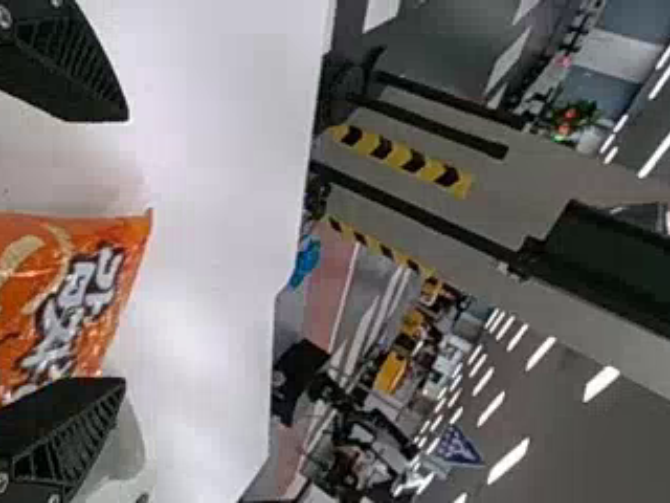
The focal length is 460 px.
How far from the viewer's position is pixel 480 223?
2485mm

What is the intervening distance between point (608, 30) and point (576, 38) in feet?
3.049

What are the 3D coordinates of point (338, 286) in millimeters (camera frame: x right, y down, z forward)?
(18, 329, 4361)

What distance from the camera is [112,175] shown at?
1.131 ft

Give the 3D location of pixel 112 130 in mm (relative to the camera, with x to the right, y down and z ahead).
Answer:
(-167, -90, 325)

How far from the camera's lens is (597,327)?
2435 millimetres

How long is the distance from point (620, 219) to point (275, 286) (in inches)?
48.68

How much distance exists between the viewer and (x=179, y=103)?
372mm

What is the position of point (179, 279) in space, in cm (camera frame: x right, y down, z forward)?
(-17.6, 3.2, 49.9)

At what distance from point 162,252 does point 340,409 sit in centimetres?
354.9

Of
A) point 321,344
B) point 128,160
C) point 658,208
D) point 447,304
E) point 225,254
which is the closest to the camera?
point 128,160

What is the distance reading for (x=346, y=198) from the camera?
283.6 cm

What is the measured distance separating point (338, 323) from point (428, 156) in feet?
9.727

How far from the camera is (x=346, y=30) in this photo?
85.69 inches

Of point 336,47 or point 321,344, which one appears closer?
point 336,47

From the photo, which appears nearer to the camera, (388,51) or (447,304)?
(388,51)

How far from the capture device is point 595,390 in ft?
16.155

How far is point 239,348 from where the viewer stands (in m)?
0.773

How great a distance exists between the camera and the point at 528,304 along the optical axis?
2572 mm

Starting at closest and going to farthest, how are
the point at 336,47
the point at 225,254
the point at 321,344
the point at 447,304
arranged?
the point at 225,254 → the point at 336,47 → the point at 321,344 → the point at 447,304

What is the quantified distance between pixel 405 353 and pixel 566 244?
974.9cm

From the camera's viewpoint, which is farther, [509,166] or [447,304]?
[447,304]

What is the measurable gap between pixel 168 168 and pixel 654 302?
5.200ft
